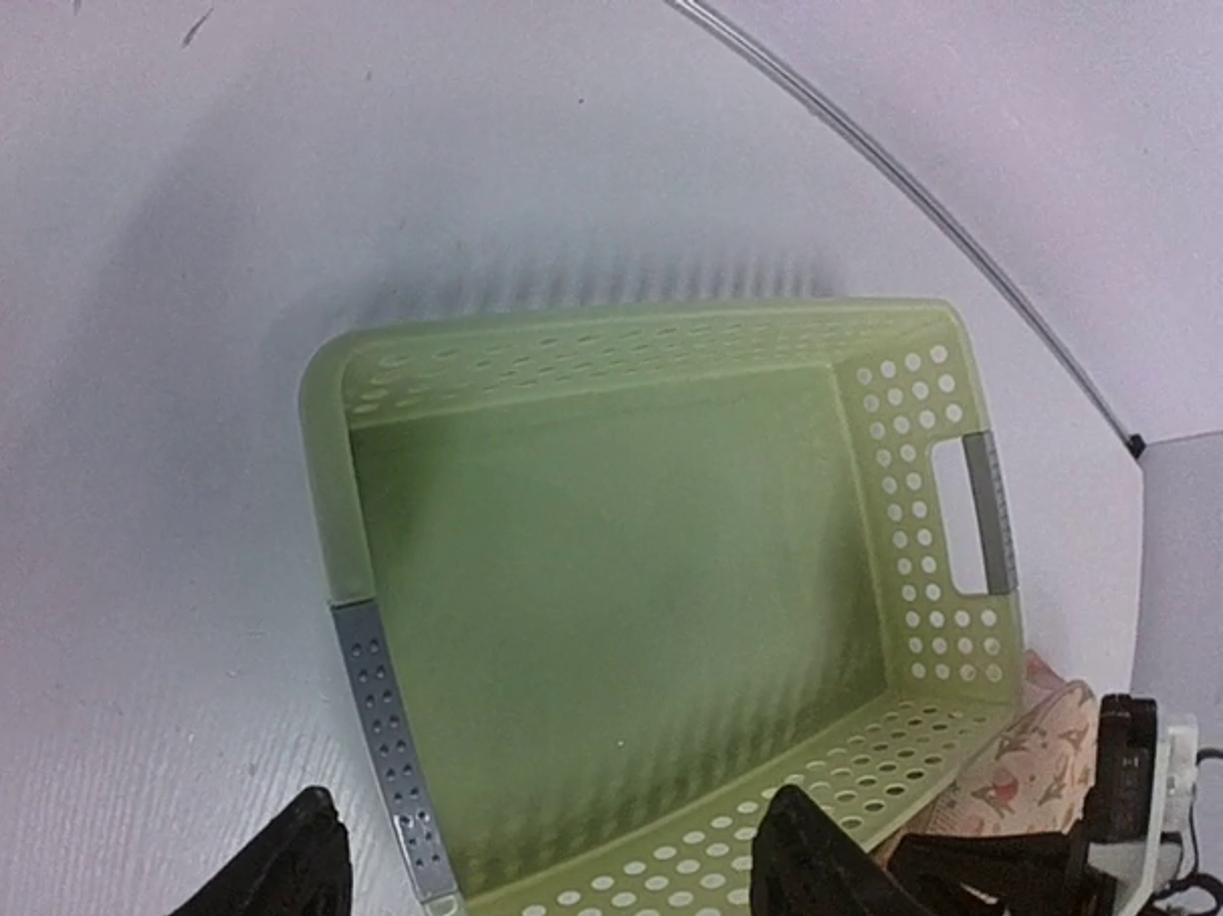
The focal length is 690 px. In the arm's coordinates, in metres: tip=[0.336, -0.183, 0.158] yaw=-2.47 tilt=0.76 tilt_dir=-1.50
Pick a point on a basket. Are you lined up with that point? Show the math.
Basket: at (642, 535)
Where the gripper would land if lowered straight down: (415, 735)
Error right in the picture ≈ 0.121 m
Error up in the picture ≈ 0.057 m
Picture right, in the arm's axes = (cos(yaw), sin(yaw)) = (cos(-2.47), sin(-2.47)) = (-0.783, -0.622)
Picture up, in the arm's axes = (-sin(yaw), cos(yaw)) = (0.622, -0.783)
Move = error right × picture right + error up × picture up = 0.121 × (-0.783, -0.622) + 0.057 × (0.622, -0.783) = (-0.059, -0.120) m
New position = tip + move = (0.336, -0.183) + (-0.059, -0.120) = (0.277, -0.303) m
Distance to move = √((-0.059)² + (-0.120)²) = 0.134 m
Lined up (within 0.02 m)? 0.134 ≥ 0.02, so no
